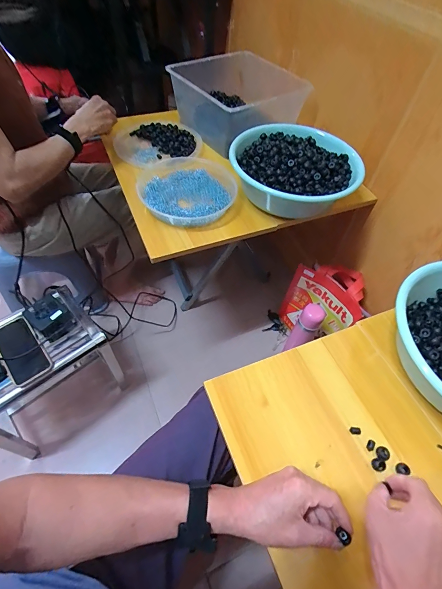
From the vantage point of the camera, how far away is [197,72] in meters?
0.748

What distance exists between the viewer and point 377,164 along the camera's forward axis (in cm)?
71.0

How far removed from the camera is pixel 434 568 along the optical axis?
280 mm

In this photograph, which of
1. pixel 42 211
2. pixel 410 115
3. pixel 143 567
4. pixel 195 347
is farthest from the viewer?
pixel 195 347

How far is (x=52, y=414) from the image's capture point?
0.861 m

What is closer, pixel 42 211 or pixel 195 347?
pixel 42 211

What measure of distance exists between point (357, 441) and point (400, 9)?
2.275 feet

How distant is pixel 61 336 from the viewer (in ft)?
2.201

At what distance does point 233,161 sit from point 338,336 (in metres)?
0.413

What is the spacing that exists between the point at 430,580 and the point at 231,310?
851 millimetres

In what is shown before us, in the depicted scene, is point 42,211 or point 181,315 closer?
point 42,211

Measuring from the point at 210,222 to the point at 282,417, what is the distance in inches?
16.08

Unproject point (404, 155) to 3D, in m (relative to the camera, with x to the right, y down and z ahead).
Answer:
(0.377, -0.284, 0.643)

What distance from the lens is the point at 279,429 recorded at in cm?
45.9

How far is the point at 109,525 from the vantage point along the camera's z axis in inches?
12.34

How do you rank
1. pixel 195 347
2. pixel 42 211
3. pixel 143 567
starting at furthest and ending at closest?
pixel 195 347
pixel 42 211
pixel 143 567

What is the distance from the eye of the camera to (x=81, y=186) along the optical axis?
2.386 feet

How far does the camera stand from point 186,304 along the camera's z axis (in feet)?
3.493

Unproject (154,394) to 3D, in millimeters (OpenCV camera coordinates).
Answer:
(-197, 296, 925)

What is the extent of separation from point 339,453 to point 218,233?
1.482ft

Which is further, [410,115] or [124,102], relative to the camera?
[124,102]

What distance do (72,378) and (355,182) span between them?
0.904 m

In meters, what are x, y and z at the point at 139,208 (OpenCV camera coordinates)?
(-0.219, -0.232, 0.843)
